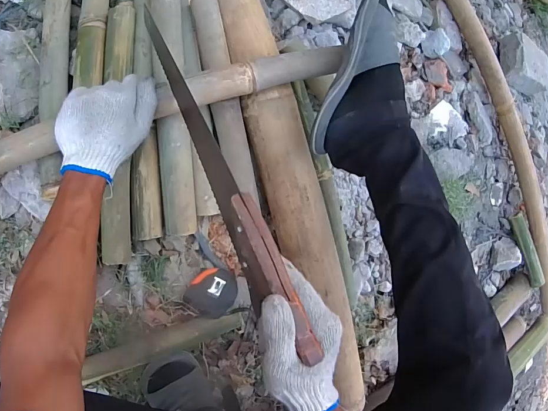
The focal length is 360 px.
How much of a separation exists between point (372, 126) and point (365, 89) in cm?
4.8

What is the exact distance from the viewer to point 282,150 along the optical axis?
514 millimetres

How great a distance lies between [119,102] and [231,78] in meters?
0.148

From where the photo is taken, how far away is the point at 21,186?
41.9cm

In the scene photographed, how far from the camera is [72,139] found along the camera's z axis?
0.355 m

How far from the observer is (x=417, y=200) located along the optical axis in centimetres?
41.2

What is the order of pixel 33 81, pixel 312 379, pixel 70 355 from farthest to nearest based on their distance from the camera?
pixel 33 81 > pixel 312 379 > pixel 70 355

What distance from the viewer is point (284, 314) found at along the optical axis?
297 millimetres

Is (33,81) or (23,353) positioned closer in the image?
(23,353)

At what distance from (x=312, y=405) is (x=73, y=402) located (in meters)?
0.217

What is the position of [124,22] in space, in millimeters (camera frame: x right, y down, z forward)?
(-203, -266, 438)

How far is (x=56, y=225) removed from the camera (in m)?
0.302

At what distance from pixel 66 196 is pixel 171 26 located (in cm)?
28.0

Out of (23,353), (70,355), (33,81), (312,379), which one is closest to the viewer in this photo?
(23,353)

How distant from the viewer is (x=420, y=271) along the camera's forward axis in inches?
15.79

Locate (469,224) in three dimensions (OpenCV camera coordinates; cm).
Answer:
(46.6, 4.1, 76.2)

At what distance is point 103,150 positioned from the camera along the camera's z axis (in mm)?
368

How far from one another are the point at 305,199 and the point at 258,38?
9.72 inches

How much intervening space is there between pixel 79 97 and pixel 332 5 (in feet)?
1.629

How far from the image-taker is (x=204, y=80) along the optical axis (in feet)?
1.426

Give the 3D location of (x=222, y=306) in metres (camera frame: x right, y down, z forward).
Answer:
(-0.075, 0.152, 0.524)

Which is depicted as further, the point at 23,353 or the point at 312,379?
the point at 312,379
